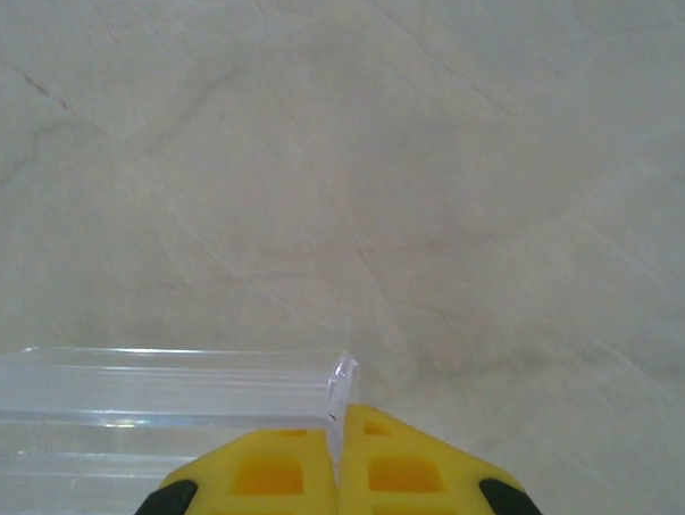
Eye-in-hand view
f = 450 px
What's the camera depth reading for the spot at pixel column 301, row 114? [cm] Answer in JSON.
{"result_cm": 13.1}
Find the distance between the spot at pixel column 295, row 264 and the spot at pixel column 301, row 114. [cm] Answer in JSON.
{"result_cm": 4.5}
Range to the spot at pixel column 290, row 259? [cm] Answer in JSON.
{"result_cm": 14.1}
is the spot at pixel column 332, row 421 more distant from the lens than the spot at pixel column 545, row 206
Answer in JSON.
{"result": false}
Depth of the spot at pixel column 198, row 335 from the viewer? [cm] Answer in JSON.
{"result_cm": 15.1}
the depth at the spot at pixel column 295, row 264? [cm] Answer in JSON.
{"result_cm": 14.1}
